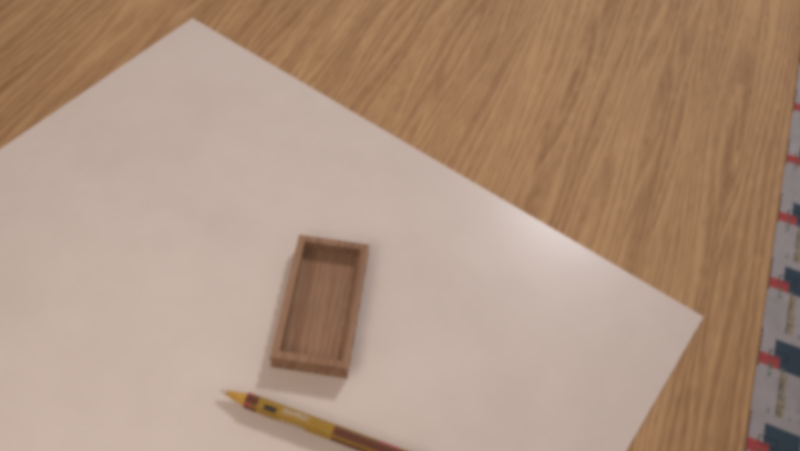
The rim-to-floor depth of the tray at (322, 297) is 0.3 inches.
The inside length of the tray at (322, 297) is 3.1 inches.
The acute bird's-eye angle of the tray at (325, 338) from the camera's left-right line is 83 degrees.
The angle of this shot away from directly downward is 37 degrees.
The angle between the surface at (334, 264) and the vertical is 90 degrees.
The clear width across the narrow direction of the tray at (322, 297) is 1.4 inches.
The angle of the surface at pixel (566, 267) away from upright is 90 degrees.
